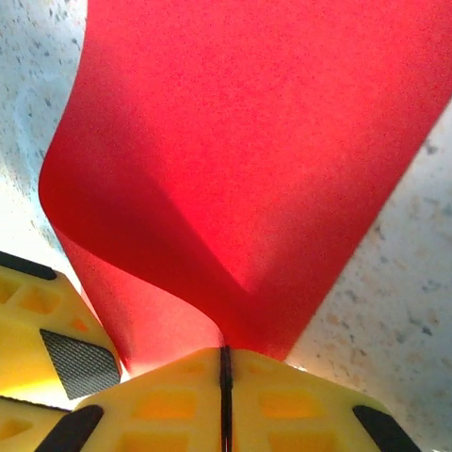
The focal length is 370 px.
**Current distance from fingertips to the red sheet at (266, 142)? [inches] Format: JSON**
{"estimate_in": 2}

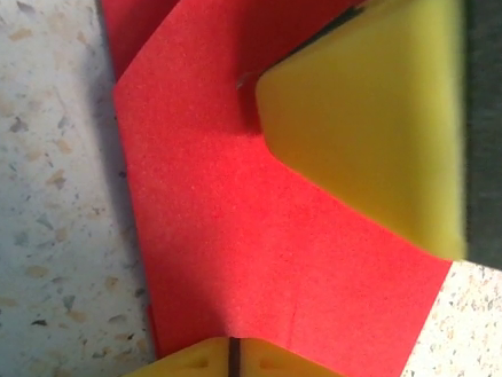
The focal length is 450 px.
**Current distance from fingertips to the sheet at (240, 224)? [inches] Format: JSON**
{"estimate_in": 1}

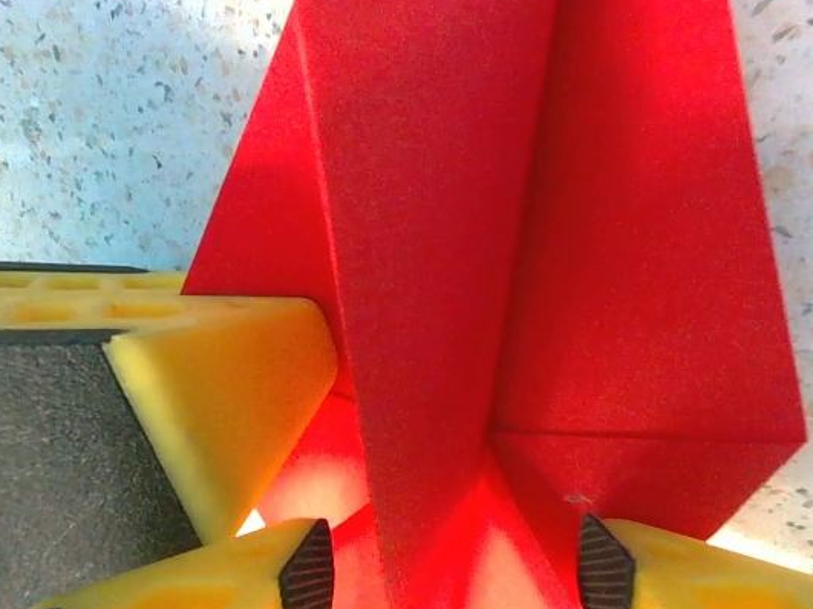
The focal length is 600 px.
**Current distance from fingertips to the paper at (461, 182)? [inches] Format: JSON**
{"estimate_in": 2}

